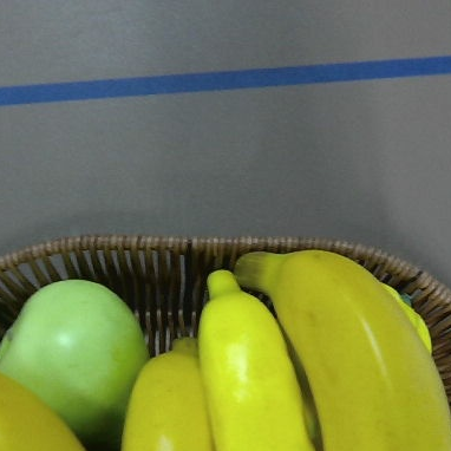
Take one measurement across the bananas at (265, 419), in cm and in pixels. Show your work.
True size ≈ 2.5 cm
Edge pixels: (211, 431), (305, 411)
Size in pixels = √((305 − 211)² + (431 − 411)²) = 96 px
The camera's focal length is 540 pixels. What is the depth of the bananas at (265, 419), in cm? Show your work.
Depth = focal length × true size / size in pixels = 540 × 2.5 / 96 = 14.1 cm
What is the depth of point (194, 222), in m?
0.280
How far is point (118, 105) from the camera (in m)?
0.283
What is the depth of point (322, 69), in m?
0.286
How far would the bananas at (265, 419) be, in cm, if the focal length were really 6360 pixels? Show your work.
Depth = focal length × true size / size in pixels = 6360 × 2.5 / 96 = 165.6 cm
